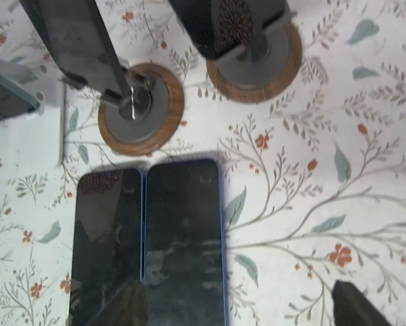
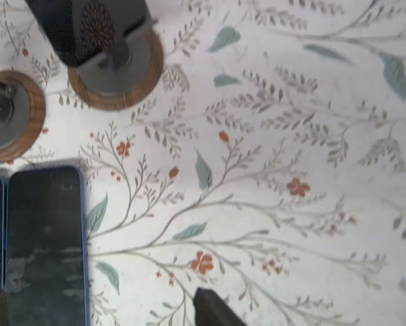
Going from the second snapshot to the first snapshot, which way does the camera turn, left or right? Left
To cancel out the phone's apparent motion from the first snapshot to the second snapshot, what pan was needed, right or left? Left
